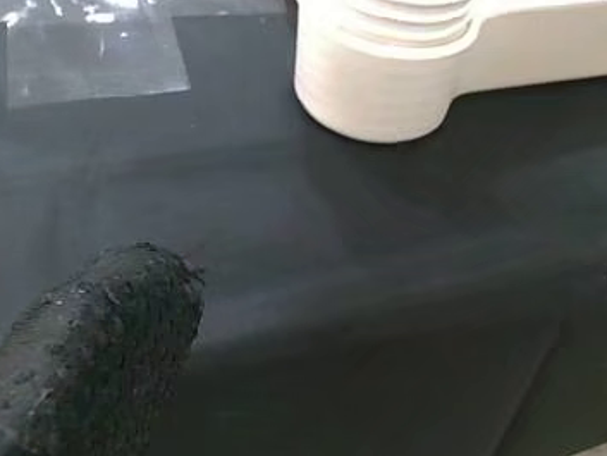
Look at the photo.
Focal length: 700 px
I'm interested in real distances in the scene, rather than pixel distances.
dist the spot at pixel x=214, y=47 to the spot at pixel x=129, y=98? 3.8 cm
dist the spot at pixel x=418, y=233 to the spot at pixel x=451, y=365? 4.0 cm
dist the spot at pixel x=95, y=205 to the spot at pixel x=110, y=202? 0.4 cm
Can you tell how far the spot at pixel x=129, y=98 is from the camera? 22.0 cm
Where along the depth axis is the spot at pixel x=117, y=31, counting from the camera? 24.2 cm
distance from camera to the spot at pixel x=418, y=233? 19.2 cm
